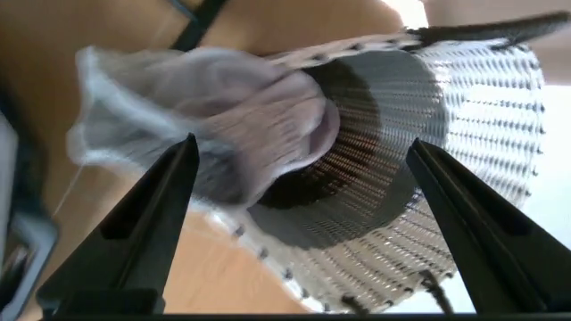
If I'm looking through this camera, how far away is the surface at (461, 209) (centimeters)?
About 13.7 cm.
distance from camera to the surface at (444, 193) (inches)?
About 6.0 in.
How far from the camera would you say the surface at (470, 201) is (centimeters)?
About 13.3 cm.
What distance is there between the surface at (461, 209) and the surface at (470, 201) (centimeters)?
About 0.6 cm.
